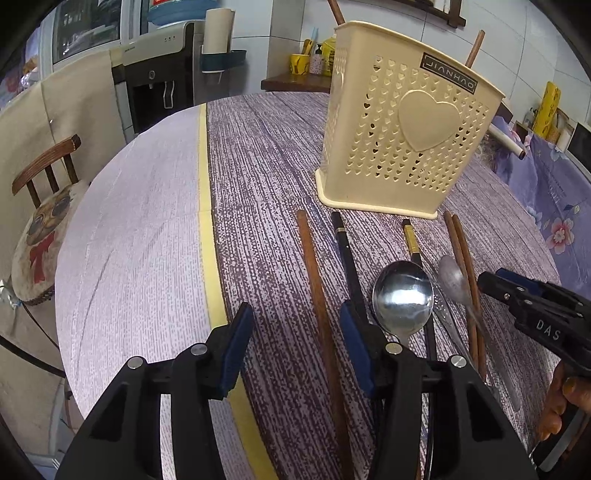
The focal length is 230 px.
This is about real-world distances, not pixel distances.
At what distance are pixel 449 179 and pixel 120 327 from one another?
29.1 centimetres

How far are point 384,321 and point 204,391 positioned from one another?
10.9 centimetres

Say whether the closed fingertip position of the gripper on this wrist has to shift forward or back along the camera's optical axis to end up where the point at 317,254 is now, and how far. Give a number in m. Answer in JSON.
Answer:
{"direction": "forward", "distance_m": 0.033}

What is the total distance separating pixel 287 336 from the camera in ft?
0.403

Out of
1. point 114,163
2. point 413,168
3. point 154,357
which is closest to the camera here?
point 154,357

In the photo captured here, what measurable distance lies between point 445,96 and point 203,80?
29.87 inches

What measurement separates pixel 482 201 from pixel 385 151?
25.1cm

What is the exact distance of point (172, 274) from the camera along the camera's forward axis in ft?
0.451

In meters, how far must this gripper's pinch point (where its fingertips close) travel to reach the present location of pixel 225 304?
0.043

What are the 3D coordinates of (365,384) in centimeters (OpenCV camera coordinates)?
(2.4, 4.7, 6.5)

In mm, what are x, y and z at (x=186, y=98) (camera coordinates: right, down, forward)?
(-352, -482, 548)

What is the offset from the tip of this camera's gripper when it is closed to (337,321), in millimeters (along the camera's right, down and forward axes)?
(25, 10, 2)

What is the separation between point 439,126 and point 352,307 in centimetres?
14.9

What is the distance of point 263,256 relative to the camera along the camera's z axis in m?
0.157

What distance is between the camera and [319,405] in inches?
3.88

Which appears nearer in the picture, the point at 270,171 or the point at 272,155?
the point at 270,171

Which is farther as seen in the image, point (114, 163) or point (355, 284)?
point (114, 163)

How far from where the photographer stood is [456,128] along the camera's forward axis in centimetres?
12.7

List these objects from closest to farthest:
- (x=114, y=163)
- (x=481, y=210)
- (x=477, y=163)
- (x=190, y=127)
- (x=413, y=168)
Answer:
(x=413, y=168) < (x=114, y=163) < (x=481, y=210) < (x=190, y=127) < (x=477, y=163)

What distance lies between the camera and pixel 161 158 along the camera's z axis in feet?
0.751

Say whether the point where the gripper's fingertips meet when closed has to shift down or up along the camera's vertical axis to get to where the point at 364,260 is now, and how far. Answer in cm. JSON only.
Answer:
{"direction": "up", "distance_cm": 2.6}

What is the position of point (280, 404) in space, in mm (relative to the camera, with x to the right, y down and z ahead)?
(-8, 81, 98)

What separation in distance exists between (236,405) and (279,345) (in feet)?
0.140

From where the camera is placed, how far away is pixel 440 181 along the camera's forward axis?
0.577ft

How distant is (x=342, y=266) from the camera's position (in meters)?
0.159

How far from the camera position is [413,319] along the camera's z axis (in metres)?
0.122

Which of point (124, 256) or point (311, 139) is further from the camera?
point (311, 139)
